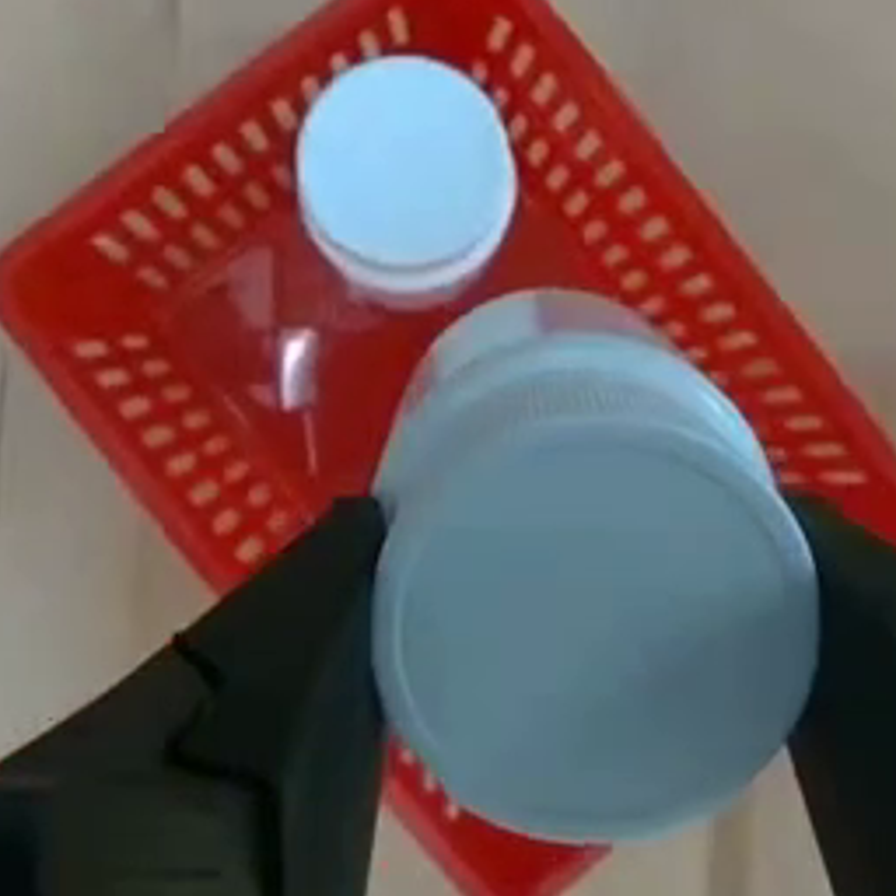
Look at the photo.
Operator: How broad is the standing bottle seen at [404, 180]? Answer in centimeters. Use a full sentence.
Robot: Edge to edge, the standing bottle seen at [404, 180] spans 3.6 cm.
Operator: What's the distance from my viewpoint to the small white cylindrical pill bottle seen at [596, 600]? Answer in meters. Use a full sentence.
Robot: From the lens, the small white cylindrical pill bottle seen at [596, 600] is about 0.089 m away.
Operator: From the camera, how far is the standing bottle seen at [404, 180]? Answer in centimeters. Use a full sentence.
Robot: The estimated depth of the standing bottle seen at [404, 180] from the camera is 19.0 cm.
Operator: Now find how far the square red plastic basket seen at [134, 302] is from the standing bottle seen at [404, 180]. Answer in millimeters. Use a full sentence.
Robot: The estimated distance from the square red plastic basket seen at [134, 302] to the standing bottle seen at [404, 180] is 86 mm.
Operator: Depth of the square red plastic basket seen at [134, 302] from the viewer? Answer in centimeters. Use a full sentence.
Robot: The square red plastic basket seen at [134, 302] is at a depth of 24.6 cm.
